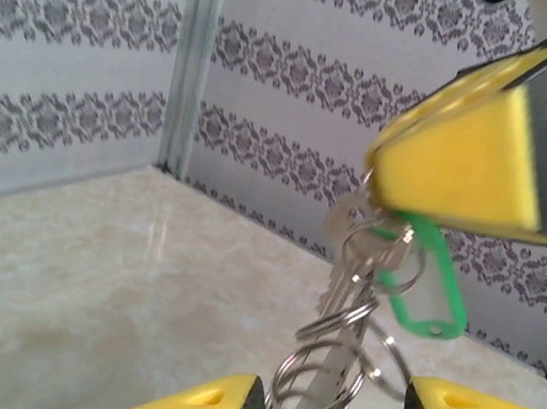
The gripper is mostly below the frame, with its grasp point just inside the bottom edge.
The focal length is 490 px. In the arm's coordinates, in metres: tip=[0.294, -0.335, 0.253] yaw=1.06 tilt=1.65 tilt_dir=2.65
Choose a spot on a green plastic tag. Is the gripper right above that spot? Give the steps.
Green plastic tag: pixel (430, 310)
Going straight down, the gripper lands: below the picture
Gap right in the picture ≈ 0.029 m
Gap up in the picture ≈ 0.046 m
Picture right, in the arm's axes = (cos(yaw), sin(yaw)) = (cos(1.06), sin(1.06)) = (0.489, 0.872)
Picture up, in the arm's axes = (-sin(yaw), cos(yaw)) = (-0.872, 0.489)
Move = gap right × picture right + gap up × picture up = 0.029 × (0.489, 0.872) + 0.046 × (-0.872, 0.489) = (-0.026, 0.048) m
Goal = tip + move = (0.294, -0.335) + (-0.026, 0.048) = (0.268, -0.287) m
Length of the move = √((-0.026)² + 0.048²) = 0.055 m
Lined up (within 0.02 m)? 0.055 ≥ 0.02, so no
